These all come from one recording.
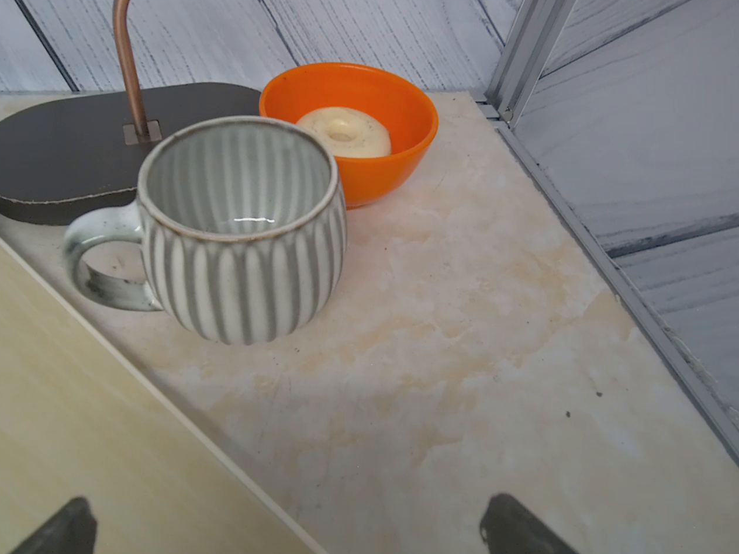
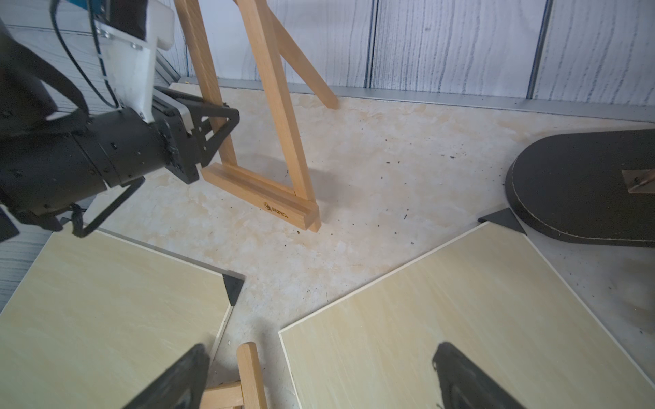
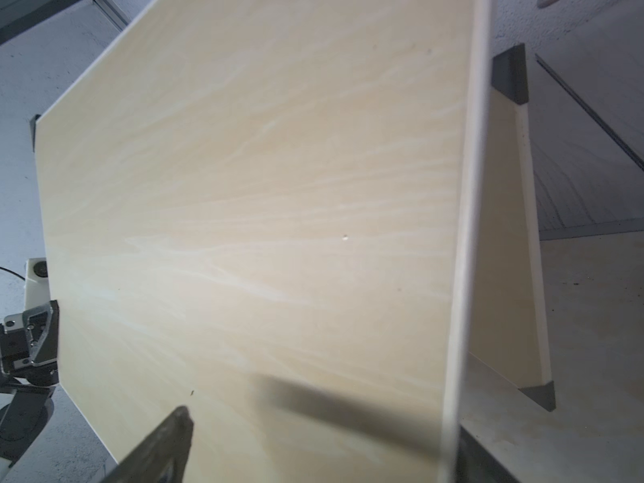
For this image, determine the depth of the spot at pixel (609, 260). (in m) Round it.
0.37 meters
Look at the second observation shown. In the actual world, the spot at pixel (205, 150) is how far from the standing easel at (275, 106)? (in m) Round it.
0.09 meters
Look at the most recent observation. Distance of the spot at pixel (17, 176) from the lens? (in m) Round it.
0.61 meters
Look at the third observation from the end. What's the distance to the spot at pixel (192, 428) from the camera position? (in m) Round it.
0.16 meters
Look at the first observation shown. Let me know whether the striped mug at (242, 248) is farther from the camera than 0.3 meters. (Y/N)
N
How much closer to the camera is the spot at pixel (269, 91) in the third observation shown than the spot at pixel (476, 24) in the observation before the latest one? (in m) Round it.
0.19 meters
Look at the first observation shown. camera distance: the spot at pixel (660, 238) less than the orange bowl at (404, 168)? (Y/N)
N
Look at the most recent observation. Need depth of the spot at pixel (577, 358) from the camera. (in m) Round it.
0.32 meters
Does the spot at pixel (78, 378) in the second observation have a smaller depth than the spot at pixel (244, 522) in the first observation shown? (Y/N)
N
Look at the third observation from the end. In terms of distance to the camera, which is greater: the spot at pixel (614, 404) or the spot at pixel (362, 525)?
the spot at pixel (614, 404)
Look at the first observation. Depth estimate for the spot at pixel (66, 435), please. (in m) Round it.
0.15 meters
